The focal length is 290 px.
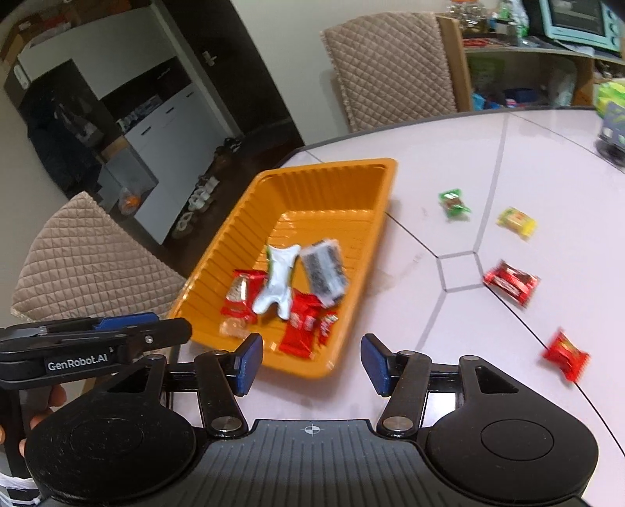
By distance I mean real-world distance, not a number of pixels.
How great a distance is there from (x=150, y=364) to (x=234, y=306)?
0.262 m

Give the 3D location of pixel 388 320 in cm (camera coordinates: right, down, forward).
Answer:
(7.6, 5.2, 28.4)

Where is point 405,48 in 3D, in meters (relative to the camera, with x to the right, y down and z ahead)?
(0.333, -0.797, 0.788)

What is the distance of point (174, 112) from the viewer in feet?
6.926

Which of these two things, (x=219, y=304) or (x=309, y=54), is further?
(x=309, y=54)

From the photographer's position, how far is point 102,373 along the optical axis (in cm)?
11.9

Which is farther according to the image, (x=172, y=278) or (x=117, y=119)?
(x=117, y=119)

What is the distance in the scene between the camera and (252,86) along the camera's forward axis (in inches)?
98.05

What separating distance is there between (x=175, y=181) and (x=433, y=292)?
2.380 metres

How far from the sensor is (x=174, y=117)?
83.49 inches

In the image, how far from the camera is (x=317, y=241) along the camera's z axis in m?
0.389

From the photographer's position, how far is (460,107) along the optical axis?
2.883 ft

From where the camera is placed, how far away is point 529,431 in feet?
0.145

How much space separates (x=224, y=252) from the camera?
0.368 meters

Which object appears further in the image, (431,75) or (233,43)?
(233,43)

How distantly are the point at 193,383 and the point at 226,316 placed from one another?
28.5 cm

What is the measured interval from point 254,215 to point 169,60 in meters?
2.897

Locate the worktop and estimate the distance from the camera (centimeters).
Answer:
(527, 164), 33.3 centimeters
